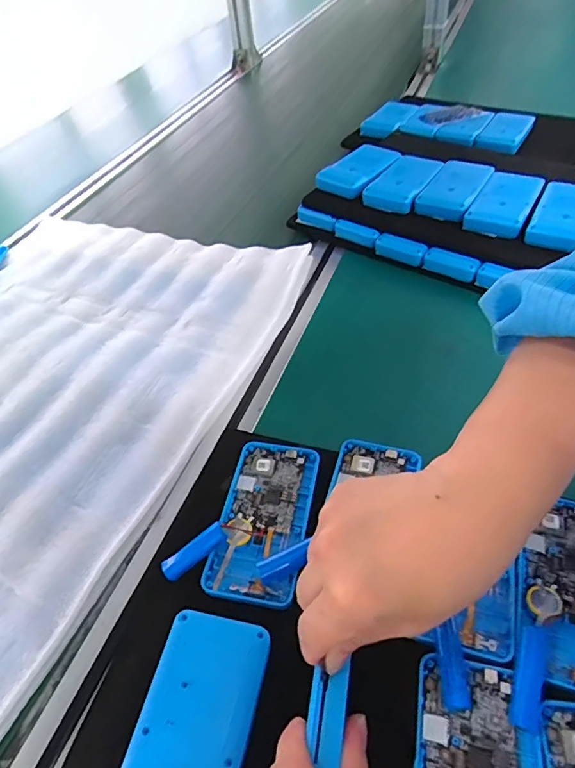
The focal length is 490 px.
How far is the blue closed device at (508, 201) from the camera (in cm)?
57.3
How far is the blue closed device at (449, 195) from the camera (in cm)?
60.4
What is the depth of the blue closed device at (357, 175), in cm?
66.4
